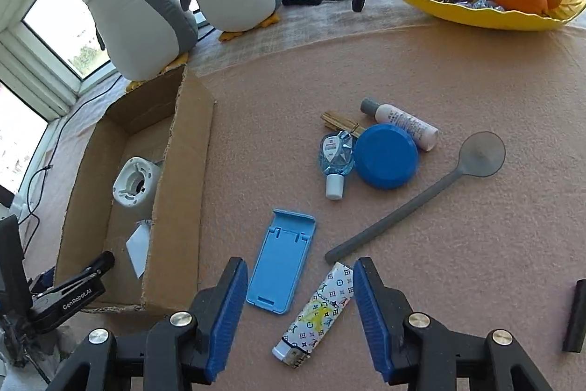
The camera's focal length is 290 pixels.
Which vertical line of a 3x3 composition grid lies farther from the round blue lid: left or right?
Left
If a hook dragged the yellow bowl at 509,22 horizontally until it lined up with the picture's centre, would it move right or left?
Left
